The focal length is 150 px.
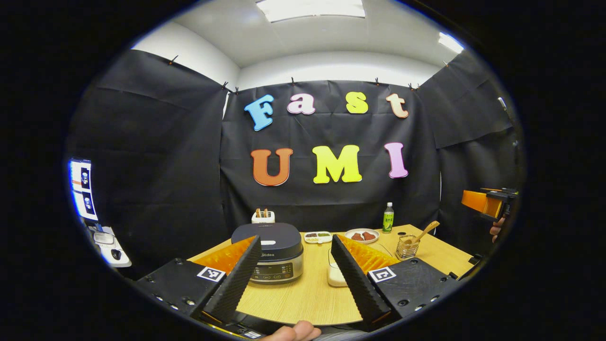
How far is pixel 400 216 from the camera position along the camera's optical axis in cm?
91.1

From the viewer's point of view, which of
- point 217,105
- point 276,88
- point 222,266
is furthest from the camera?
point 276,88

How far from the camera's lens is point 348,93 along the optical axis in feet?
3.742

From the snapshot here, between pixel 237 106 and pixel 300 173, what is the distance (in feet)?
3.249

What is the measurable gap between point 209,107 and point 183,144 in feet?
1.468

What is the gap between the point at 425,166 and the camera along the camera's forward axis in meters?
0.892

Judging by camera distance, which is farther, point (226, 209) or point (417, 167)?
point (226, 209)

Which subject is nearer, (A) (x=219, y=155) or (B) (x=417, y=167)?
(B) (x=417, y=167)

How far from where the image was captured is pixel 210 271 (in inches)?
2.38

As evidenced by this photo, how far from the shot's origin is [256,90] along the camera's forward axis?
4.222 feet

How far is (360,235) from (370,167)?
21.85 inches

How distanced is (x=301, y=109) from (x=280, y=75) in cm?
107.5

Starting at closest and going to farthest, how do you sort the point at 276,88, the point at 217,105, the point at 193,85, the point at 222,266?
the point at 222,266 → the point at 193,85 → the point at 217,105 → the point at 276,88

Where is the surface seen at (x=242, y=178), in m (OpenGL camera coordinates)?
(-0.474, -0.063, -1.135)

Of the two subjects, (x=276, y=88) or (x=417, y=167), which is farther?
(x=276, y=88)

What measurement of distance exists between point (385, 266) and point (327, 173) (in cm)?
101.0

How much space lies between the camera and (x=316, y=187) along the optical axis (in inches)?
41.88

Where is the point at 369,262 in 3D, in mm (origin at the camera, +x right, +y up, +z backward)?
(49, -76, -83)

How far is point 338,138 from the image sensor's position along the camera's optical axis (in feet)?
3.589

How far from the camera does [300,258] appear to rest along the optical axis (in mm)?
376

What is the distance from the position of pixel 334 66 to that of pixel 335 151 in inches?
57.04

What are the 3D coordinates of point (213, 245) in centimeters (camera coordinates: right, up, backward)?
(-70.5, -67.5, -92.0)

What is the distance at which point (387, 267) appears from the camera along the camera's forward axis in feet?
0.216
